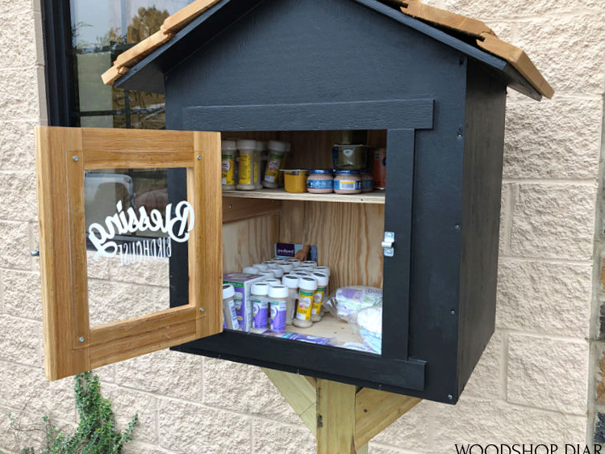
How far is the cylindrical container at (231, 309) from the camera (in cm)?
151.7
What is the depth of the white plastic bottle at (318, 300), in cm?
163.0
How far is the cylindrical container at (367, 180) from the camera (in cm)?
155.3
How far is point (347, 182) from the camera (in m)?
1.47
